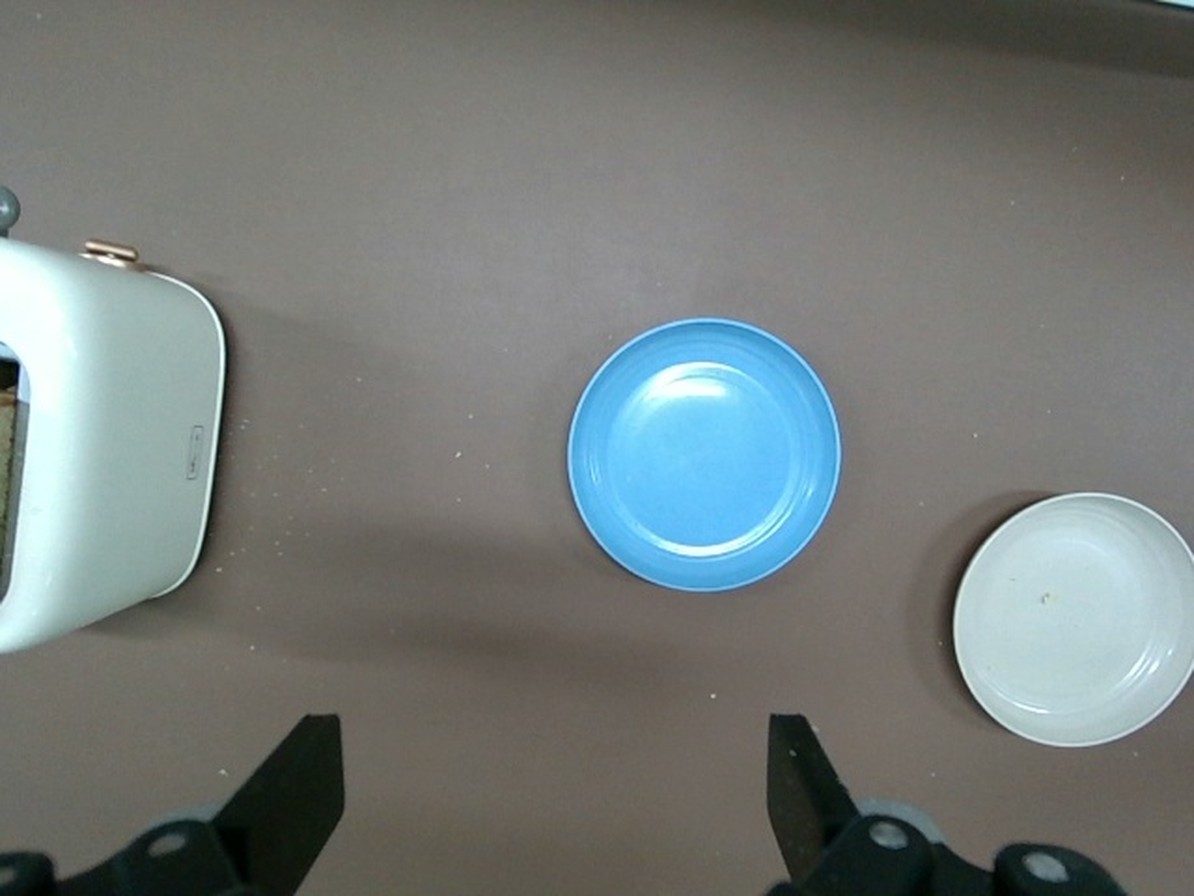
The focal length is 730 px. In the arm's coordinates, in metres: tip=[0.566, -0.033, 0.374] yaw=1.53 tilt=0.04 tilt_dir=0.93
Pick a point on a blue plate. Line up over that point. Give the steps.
Blue plate: pixel (702, 443)
Spot straight below the gripper: (574, 489)
Offset right in the image: about 0.095 m
Offset up in the image: about 0.030 m
Image right, in the arm's axes = (cos(yaw), sin(yaw)) = (cos(1.53), sin(1.53)) = (0.041, 0.999)
Image up, in the arm's axes = (-sin(yaw), cos(yaw)) = (-0.999, 0.041)
Move = offset right * image right + offset up * image up = 0.095 * (0.041, 0.999) + 0.030 * (-0.999, 0.041) = (-0.026, 0.096) m
Target = tip + move = (0.566, -0.033) + (-0.026, 0.096) = (0.540, 0.063) m
Distance to move = sqrt((-0.026)^2 + 0.096^2) = 0.099 m
Lined up before moving (within 0.02 m)? 0.099 >= 0.02, so no
